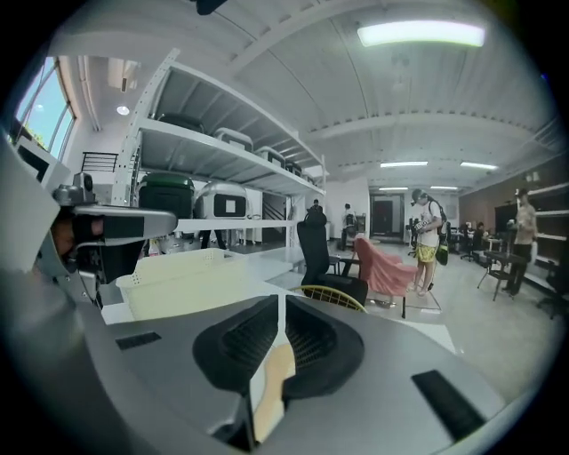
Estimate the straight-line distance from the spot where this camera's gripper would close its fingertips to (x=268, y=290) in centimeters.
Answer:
44.9

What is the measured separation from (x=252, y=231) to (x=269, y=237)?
67.7cm

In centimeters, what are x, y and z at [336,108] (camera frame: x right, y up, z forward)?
(87.4, 194.7, 163.4)

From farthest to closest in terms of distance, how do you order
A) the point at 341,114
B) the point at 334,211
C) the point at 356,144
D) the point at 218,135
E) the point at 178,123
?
1. the point at 334,211
2. the point at 356,144
3. the point at 341,114
4. the point at 218,135
5. the point at 178,123

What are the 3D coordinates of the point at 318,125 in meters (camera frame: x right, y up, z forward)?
(0.693, 1.973, 2.122)

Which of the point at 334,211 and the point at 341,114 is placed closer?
the point at 341,114

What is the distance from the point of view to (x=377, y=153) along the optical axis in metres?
2.760

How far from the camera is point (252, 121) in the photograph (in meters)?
0.896

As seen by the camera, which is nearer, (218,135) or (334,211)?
(218,135)

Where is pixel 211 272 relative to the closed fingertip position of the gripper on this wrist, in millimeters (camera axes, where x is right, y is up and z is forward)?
(-180, -60, 215)

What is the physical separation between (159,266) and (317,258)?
3.743ft

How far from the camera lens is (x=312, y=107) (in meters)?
1.661

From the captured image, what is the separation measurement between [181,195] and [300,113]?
91.28 inches

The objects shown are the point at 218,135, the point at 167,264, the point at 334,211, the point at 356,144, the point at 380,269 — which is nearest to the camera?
the point at 167,264

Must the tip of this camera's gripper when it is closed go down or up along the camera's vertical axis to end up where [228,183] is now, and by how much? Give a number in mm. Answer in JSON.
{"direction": "up", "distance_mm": 357}

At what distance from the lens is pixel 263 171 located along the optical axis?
1.039m

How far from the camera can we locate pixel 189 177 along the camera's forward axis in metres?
0.977

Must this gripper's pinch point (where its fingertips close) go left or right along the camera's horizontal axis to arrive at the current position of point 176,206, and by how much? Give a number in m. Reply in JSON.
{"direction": "left", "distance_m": 0.512}

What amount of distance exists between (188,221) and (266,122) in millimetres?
969

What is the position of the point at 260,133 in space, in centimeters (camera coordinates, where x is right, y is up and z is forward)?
(-19.6, 89.0, 107.9)

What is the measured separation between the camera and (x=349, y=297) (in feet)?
1.549

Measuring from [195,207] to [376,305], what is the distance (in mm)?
2362

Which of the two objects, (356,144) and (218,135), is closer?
(218,135)

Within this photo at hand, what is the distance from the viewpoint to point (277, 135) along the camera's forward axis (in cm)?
111.1

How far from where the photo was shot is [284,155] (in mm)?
1522

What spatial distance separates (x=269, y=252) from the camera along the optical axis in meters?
1.681

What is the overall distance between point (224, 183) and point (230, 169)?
0.250 metres
